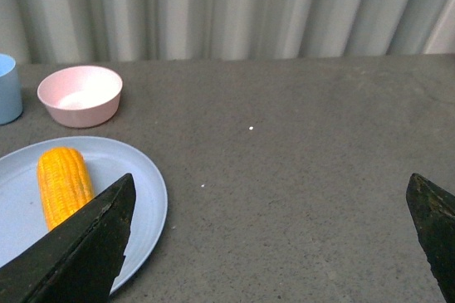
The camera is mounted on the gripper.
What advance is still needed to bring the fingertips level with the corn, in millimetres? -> 181 millimetres
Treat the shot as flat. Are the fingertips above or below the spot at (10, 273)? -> above
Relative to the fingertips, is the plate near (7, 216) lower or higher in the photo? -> lower
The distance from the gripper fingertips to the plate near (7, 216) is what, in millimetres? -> 368 millimetres
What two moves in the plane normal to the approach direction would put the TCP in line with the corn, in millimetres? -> left 189 millimetres and down 170 millimetres
